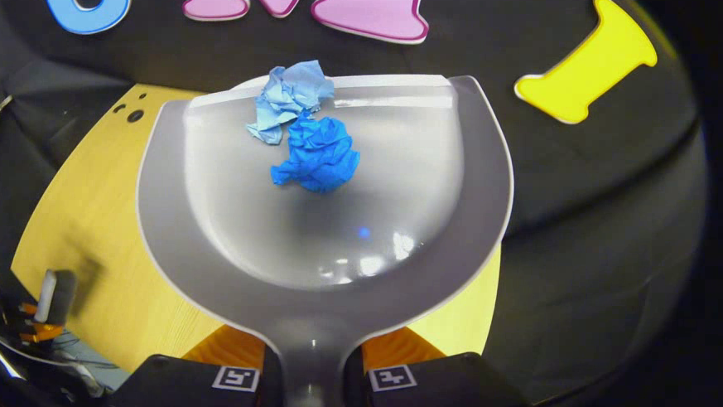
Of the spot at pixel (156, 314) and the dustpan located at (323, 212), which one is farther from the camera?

The spot at pixel (156, 314) sits farther back.

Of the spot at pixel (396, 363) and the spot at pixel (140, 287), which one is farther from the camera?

The spot at pixel (140, 287) sits farther back.

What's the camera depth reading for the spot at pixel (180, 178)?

Around 14.2 cm.

